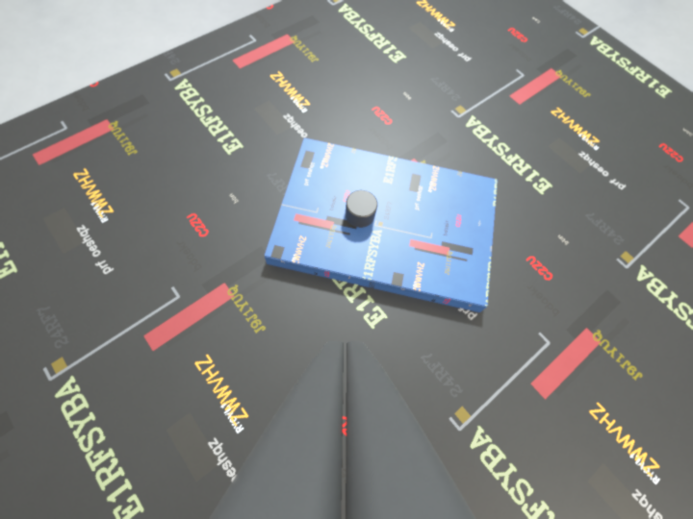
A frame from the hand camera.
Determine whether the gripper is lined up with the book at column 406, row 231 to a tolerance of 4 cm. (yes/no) no
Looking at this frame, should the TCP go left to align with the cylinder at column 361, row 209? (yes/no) no
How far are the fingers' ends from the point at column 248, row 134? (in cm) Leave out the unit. 40.8
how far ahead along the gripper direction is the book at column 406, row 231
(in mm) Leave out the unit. 287
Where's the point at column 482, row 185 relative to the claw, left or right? right
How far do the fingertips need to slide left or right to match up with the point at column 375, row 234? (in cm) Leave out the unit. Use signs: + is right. 3.0
